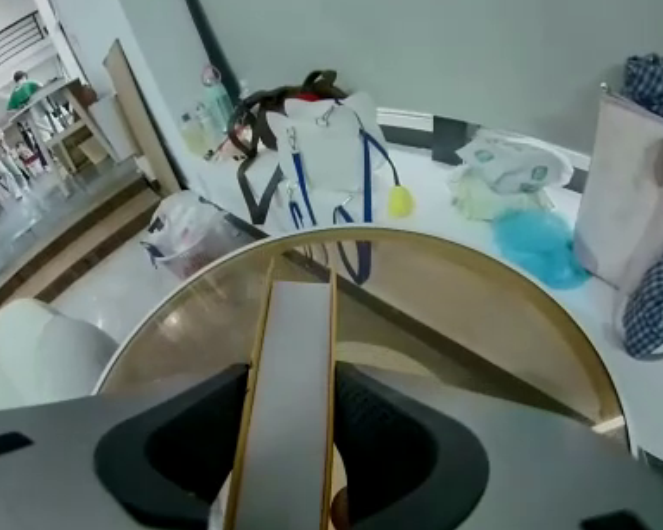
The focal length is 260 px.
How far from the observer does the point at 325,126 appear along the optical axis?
0.426m

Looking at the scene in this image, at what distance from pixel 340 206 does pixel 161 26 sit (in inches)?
37.17

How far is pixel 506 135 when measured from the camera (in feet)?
1.336

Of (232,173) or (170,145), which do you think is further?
(170,145)

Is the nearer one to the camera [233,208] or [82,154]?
[233,208]

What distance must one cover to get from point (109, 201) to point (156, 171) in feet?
1.245

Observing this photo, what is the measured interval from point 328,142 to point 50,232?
2.038 metres

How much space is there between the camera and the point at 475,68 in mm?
360

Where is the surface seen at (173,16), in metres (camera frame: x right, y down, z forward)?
(-0.539, -0.897, 0.582)

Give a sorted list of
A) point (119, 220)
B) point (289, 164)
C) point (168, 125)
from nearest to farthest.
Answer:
1. point (289, 164)
2. point (168, 125)
3. point (119, 220)

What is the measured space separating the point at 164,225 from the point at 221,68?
0.681 meters

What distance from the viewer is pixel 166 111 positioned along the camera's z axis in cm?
77.8

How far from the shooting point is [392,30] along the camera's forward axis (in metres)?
0.391

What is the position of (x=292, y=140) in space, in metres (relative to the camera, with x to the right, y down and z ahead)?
(-0.074, -0.250, 0.482)

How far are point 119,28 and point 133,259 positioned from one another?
1.111 m

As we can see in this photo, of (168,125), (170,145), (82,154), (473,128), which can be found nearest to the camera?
(473,128)

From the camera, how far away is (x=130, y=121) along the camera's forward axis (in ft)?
4.043

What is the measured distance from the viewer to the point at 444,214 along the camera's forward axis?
0.446 metres

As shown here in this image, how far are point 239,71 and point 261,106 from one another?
0.273m

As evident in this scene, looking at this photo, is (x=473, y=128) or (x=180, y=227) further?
(x=180, y=227)

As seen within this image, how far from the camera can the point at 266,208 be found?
646 millimetres

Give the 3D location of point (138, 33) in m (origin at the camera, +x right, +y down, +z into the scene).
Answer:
(-0.636, -0.794, 0.536)

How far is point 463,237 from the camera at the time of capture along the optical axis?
1.348 ft
